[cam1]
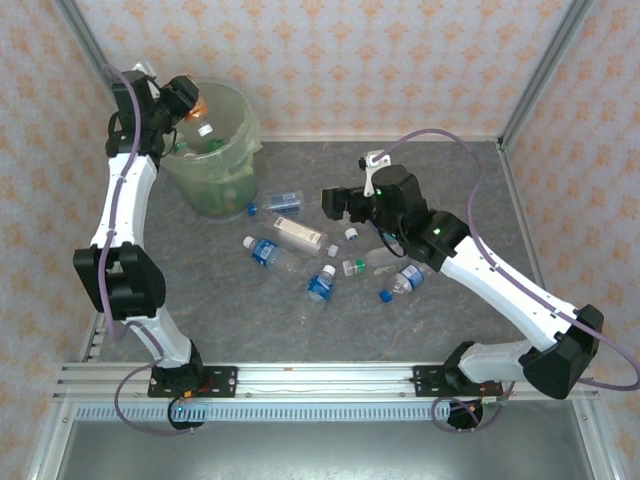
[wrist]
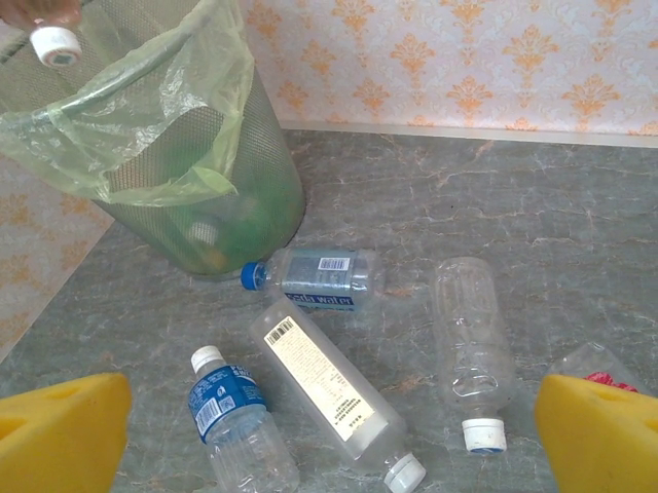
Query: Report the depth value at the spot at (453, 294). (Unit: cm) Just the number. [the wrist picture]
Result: 36.0
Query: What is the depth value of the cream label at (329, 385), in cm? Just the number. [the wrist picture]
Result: 34.3
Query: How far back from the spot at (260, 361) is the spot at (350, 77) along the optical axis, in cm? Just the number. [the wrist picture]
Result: 15.5
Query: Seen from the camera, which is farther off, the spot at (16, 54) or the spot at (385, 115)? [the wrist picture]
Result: spot at (385, 115)
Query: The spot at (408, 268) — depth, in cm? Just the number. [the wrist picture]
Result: 45.5
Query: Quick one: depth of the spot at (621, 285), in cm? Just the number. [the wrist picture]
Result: 37.8
